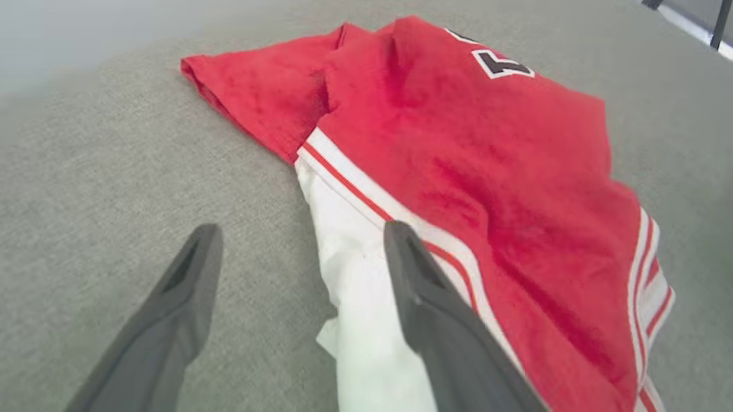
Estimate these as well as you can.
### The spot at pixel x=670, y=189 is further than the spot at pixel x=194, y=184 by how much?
By about 10.7 cm.

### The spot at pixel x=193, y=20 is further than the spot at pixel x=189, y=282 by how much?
By about 39.0 cm.

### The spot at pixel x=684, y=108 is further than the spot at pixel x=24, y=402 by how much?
By about 27.0 cm.

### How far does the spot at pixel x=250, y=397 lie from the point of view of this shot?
Maybe 17.1 cm.

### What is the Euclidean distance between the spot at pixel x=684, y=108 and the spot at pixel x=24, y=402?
53.8 cm

